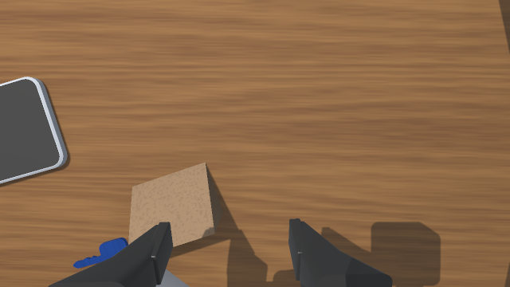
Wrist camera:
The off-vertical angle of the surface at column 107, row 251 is 90 degrees.
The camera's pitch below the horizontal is 85 degrees.
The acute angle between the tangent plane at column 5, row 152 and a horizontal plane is 0 degrees.
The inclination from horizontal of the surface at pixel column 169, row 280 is 90 degrees.
